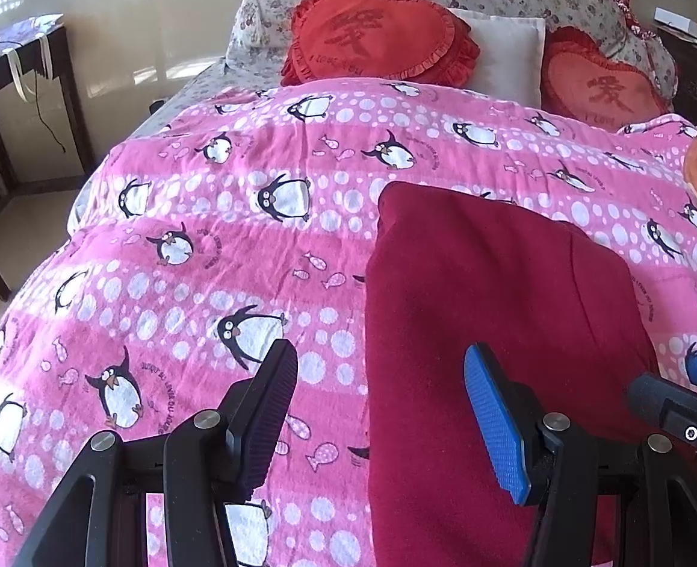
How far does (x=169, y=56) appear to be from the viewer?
1.121 m

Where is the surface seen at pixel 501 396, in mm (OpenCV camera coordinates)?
(40, 30, 89)

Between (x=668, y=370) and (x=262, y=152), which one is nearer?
(x=668, y=370)

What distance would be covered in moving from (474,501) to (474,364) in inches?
2.99

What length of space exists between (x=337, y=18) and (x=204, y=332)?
73.8cm

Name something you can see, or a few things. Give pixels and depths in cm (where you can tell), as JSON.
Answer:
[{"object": "white pillow", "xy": [511, 49], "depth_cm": 66.9}, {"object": "dark red garment", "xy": [499, 347]}, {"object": "pink penguin quilt", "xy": [204, 241], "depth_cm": 31.6}]

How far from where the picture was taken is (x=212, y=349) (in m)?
0.253

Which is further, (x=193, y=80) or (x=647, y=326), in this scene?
(x=193, y=80)

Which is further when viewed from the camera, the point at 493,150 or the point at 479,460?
the point at 493,150

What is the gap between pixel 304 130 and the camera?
37.6 cm

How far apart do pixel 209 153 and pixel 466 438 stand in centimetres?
36.5

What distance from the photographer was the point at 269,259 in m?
0.310

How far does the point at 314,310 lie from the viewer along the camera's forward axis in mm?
283

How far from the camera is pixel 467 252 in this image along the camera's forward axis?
22.1cm

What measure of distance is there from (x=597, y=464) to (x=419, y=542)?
0.344 feet

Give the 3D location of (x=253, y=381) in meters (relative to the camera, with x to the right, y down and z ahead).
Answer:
(-0.026, 0.027, 0.098)

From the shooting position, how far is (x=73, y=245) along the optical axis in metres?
0.336

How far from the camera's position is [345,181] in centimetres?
33.5
